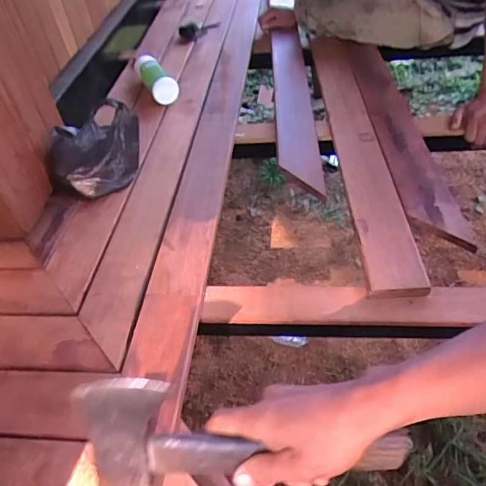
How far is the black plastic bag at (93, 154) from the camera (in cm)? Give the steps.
Endpoints: (105, 98), (105, 195)
True size ≈ 19.7 cm
Size in pixels = 195 - 98 = 97 px
Focal length ≈ 450 px
Depth = focal length · true size / size in pixels = 450 · 19.7 / 97 = 91.4 cm
